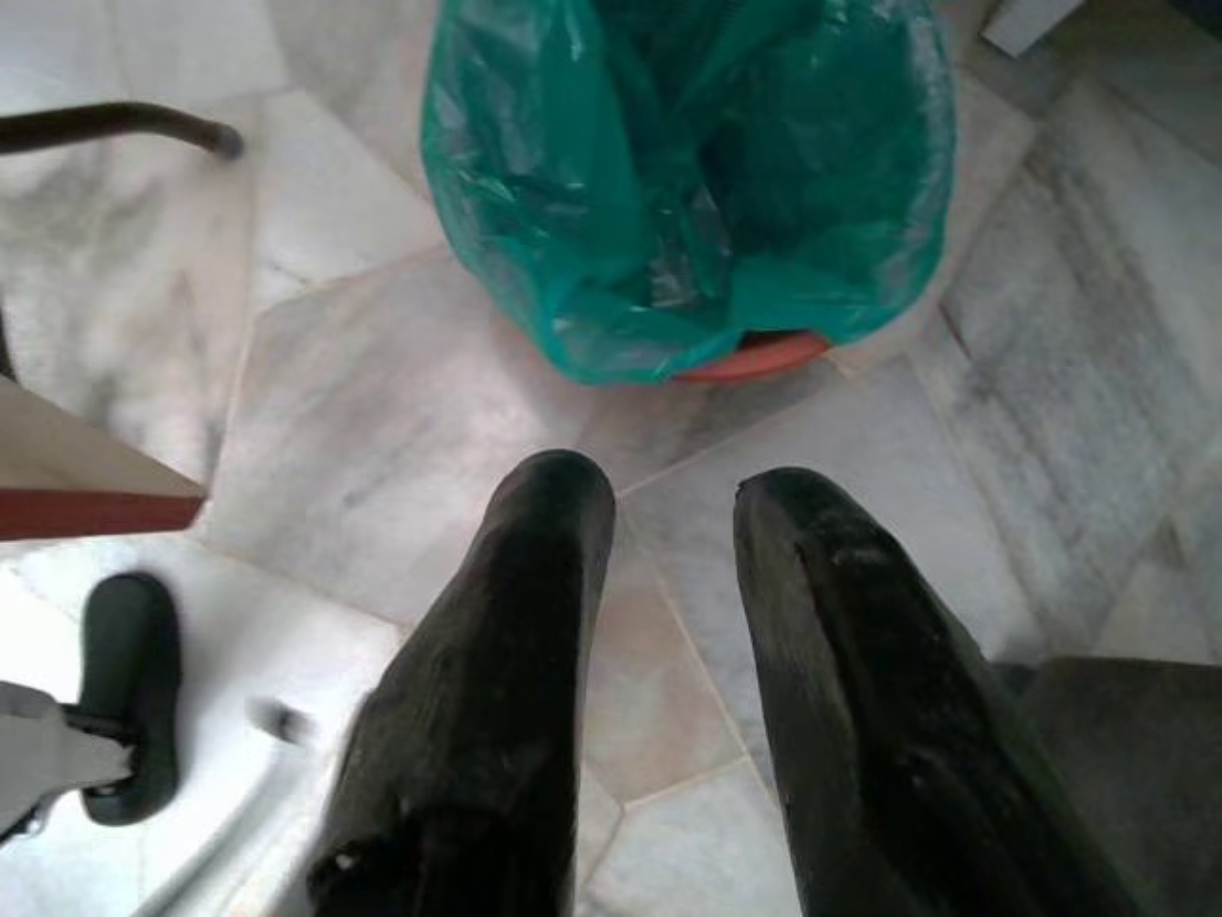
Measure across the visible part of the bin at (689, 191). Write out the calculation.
True span ~ 26.9 cm
Edges: (430, 191), (951, 191)
Apparent span = 951 - 430 = 521 px
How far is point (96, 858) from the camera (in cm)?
61.2
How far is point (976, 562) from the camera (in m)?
0.68
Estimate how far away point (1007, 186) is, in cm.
68.1
